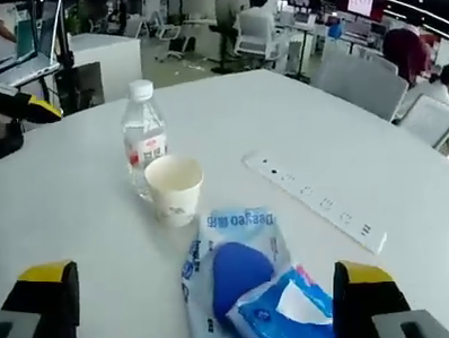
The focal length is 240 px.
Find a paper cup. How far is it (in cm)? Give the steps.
Pixel: (174, 176)
Endpoints: (167, 154), (188, 222)
Size in pixels = √((188 − 167)² + (222 − 154)²) = 71 px
Real size ≈ 9.6 cm
Depth = focal length × real size ÷ size in pixels = 240 × 9.6 ÷ 71 = 32.5 cm
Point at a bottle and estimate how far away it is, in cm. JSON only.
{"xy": [143, 126], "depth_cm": 30.3}
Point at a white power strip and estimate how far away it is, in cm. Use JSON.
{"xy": [299, 185], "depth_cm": 40.6}
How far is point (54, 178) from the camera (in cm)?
40.2
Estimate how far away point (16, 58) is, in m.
1.271
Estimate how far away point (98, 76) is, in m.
1.926
